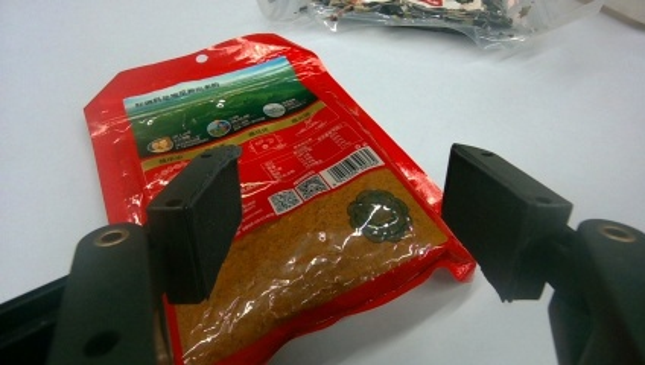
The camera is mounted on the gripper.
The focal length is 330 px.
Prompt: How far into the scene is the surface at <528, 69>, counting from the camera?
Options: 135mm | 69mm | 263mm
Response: 263mm

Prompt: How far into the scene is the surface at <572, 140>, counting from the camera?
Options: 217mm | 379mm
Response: 217mm

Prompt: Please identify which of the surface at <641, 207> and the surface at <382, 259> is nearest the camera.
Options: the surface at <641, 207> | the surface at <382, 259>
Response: the surface at <382, 259>

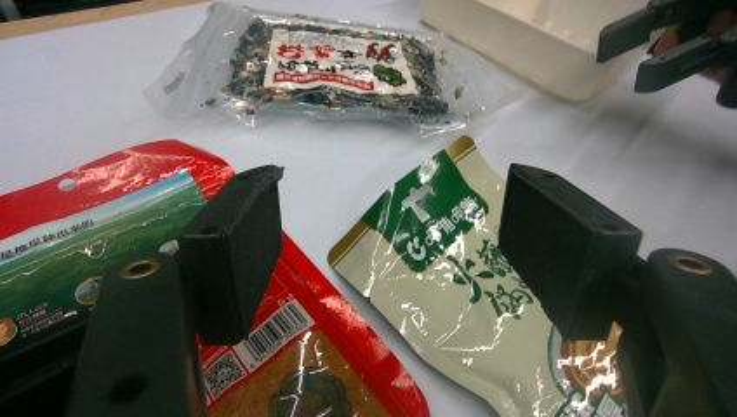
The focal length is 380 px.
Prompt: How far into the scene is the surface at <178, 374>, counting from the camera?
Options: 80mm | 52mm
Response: 52mm

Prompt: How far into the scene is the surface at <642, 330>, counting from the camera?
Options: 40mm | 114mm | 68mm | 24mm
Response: 68mm

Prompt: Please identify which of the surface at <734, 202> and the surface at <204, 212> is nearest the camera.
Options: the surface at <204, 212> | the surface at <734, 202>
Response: the surface at <204, 212>

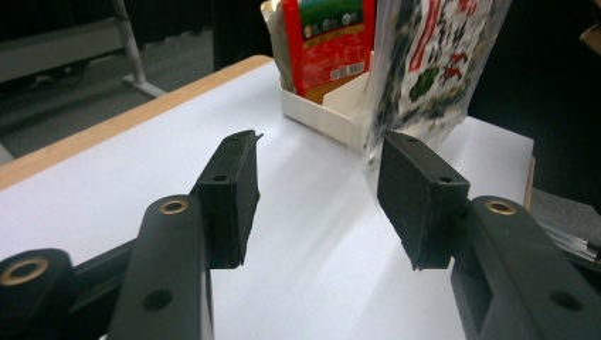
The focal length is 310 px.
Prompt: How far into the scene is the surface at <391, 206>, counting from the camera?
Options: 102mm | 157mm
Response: 102mm

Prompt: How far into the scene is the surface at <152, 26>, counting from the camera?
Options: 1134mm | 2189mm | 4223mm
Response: 2189mm

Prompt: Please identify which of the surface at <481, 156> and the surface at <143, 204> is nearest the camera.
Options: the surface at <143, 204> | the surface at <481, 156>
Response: the surface at <143, 204>

